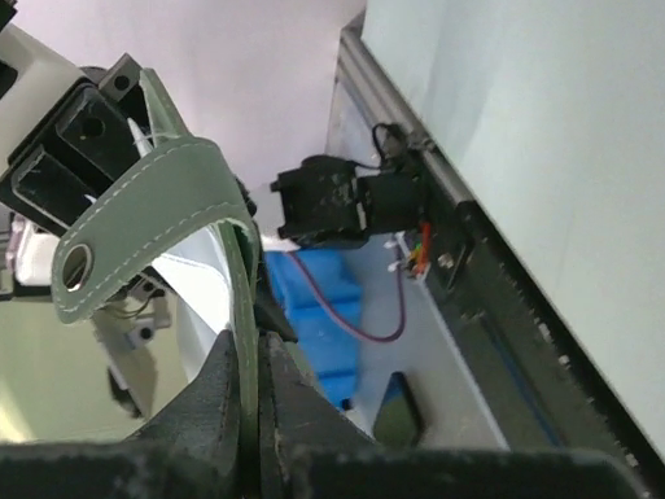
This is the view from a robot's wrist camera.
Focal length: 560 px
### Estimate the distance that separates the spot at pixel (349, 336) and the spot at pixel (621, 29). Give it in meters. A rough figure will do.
0.59

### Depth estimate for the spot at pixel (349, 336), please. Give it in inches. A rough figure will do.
34

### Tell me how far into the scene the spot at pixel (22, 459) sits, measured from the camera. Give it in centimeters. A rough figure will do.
3

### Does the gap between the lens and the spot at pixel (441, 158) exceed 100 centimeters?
No.

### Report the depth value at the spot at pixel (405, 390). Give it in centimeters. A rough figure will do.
69

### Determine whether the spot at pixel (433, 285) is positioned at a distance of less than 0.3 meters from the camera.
No.

